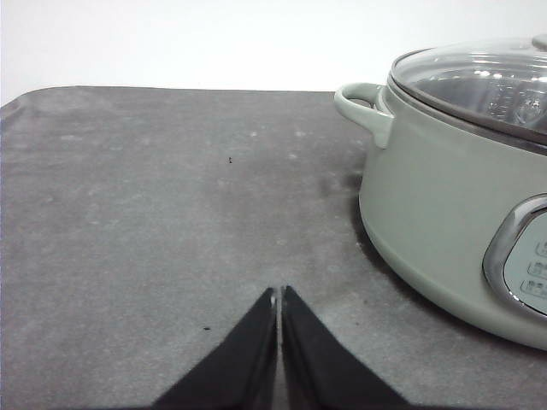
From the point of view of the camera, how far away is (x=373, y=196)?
0.301 metres

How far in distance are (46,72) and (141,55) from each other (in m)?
0.166

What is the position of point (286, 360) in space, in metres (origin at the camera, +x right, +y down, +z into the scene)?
(0.001, 0.043, 0.108)

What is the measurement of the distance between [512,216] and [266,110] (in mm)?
480

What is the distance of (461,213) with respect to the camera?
222mm

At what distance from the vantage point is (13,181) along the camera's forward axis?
16.14 inches

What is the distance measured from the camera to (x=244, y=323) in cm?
10.1

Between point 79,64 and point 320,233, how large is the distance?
56.7 centimetres

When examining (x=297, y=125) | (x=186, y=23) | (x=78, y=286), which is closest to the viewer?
(x=78, y=286)

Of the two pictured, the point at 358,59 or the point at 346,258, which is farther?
the point at 358,59

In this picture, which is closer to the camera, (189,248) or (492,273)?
(492,273)

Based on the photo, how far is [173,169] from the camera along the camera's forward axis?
447 millimetres

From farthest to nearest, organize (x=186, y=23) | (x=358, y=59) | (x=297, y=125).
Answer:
(x=358, y=59)
(x=186, y=23)
(x=297, y=125)

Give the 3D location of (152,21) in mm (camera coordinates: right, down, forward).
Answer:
(-220, -305, 650)

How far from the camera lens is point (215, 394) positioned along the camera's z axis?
73 mm

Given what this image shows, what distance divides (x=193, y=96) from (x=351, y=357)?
65.4 cm

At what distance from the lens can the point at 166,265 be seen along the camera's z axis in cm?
31.0

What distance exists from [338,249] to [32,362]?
0.753 ft

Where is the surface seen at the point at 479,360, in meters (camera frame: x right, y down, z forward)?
(0.123, 0.098, 0.246)

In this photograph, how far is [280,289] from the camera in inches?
11.45

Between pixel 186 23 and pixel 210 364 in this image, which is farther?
pixel 186 23

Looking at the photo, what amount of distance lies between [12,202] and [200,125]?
25.9 centimetres

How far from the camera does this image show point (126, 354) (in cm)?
24.1
